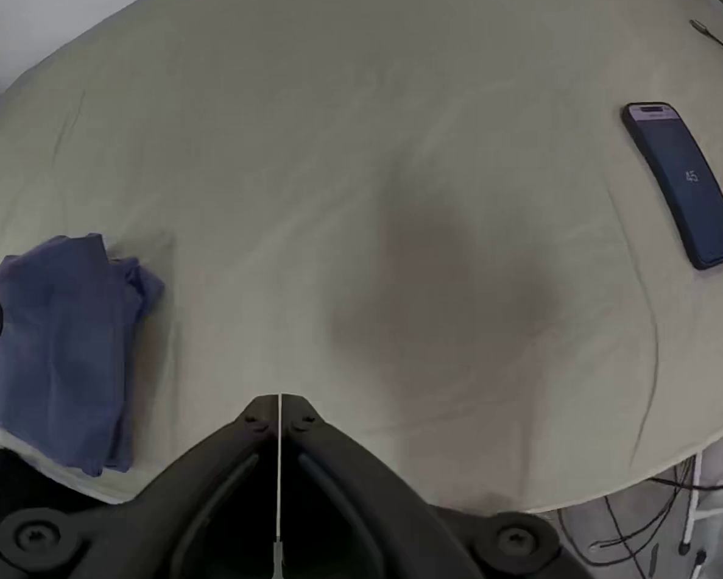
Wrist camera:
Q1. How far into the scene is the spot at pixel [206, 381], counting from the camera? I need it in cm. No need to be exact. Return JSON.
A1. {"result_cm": 21}

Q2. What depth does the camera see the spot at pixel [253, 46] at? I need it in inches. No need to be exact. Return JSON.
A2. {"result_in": 13}

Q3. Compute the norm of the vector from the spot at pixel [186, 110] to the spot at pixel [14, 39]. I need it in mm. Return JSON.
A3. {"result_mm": 1286}

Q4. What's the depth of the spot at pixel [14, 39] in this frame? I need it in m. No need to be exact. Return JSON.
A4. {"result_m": 0.56}

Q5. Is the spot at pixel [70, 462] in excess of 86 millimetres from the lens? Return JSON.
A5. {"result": true}

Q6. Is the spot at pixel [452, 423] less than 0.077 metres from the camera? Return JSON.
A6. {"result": false}

